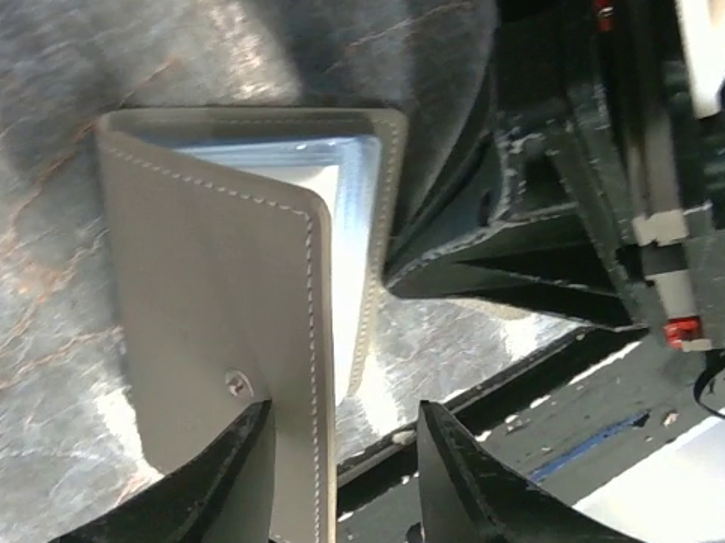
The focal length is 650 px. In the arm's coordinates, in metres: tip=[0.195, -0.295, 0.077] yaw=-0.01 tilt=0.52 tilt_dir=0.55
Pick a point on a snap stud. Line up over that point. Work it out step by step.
Snap stud: at (233, 379)
Spot straight below the gripper: (249, 275)
Gap right in the image ≈ -0.020 m
Gap up in the image ≈ 0.002 m
Image right, in the arm's axes = (cos(yaw), sin(yaw)) = (cos(-0.01), sin(-0.01)) = (1.000, -0.010)
Image up, in the arm's axes = (-sin(yaw), cos(yaw)) = (0.010, 1.000)
Move = gap right * image right + gap up * image up = -0.020 * (1.000, -0.010) + 0.002 * (0.010, 1.000) = (-0.020, 0.002) m
Target = tip + move = (0.195, -0.295) + (-0.020, 0.002) = (0.175, -0.293) m
Length of the move = sqrt((-0.020)^2 + 0.002^2) = 0.02010 m
Already lined up (within 0.02 m)? 0.02010 >= 0.02, so no
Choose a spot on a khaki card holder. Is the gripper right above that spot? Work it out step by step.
Khaki card holder: at (218, 271)
Spot straight below the gripper: (249, 275)
Gap right in the image ≈ -0.018 m
Gap up in the image ≈ 0.030 m
Image right, in the arm's axes = (cos(yaw), sin(yaw)) = (cos(-0.01), sin(-0.01)) = (1.000, -0.010)
Image up, in the arm's axes = (-sin(yaw), cos(yaw)) = (0.010, 1.000)
Move = gap right * image right + gap up * image up = -0.018 * (1.000, -0.010) + 0.030 * (0.010, 1.000) = (-0.018, 0.030) m
Target = tip + move = (0.195, -0.295) + (-0.018, 0.030) = (0.177, -0.265) m
Length of the move = sqrt((-0.018)^2 + 0.030^2) = 0.035 m
Lined up (within 0.02 m)? 0.035 >= 0.02, so no
